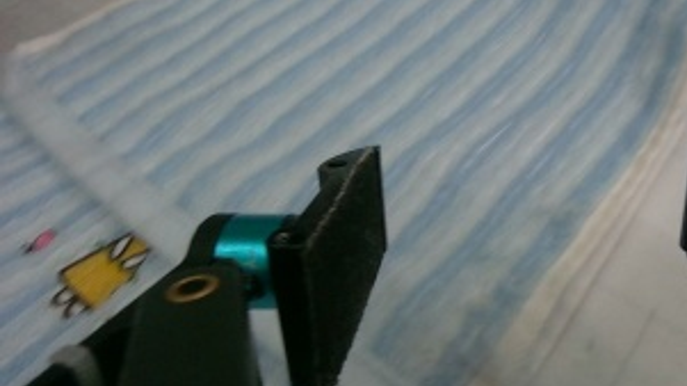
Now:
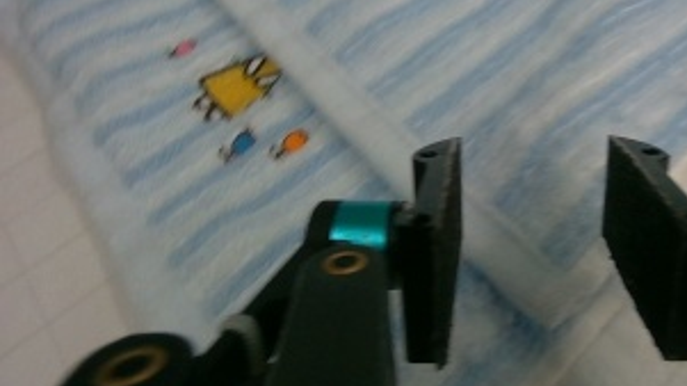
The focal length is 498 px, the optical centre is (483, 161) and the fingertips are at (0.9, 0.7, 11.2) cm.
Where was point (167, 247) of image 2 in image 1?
out of view
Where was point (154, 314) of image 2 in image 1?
out of view
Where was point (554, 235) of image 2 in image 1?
[433, 372]
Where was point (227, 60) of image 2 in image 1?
[90, 246]
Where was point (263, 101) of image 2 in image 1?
[129, 285]
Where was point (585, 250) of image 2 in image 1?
[467, 381]
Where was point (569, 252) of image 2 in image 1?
[452, 383]
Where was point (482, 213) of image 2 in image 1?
[360, 360]
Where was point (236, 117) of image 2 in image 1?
[99, 308]
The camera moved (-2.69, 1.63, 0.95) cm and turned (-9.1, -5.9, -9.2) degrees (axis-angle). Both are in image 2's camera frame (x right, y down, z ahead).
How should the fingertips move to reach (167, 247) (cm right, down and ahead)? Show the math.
Same point in image 1: out of view, so can't triangulate
Depth ≈ 13.5 cm
Right of the camera = (x − centre x) × depth ÷ focal length = (167 − 483) × 13.5 ÷ 498 = -8.6 cm
Down from the camera = (y − centre y) × depth ÷ focal length = (247 − 161) × 13.5 ÷ 498 = 2.3 cm
Offset = (right, down, depth) − fingertips = (-8.6, 2.3, 13.5) − (0.9, 0.7, 11.2) = (-9.5, 1.6, 2.3) cm
Between the fingers? no
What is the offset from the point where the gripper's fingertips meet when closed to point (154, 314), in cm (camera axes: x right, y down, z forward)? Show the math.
Same point in image 1: out of view, so can't triangulate
Depth ≈ 12.6 cm
Right of the camera = (x − centre x) × depth ÷ focal length = (154 − 483) × 12.6 ÷ 498 = -8.3 cm
Down from the camera = (y − centre y) × depth ÷ focal length = (314 − 161) × 12.6 ÷ 498 = 3.9 cm
Offset = (right, down, depth) − fingertips = (-8.3, 3.9, 12.6) − (0.9, 0.7, 11.2) = (-9.2, 3.2, 1.4) cm
Between the fingers? no
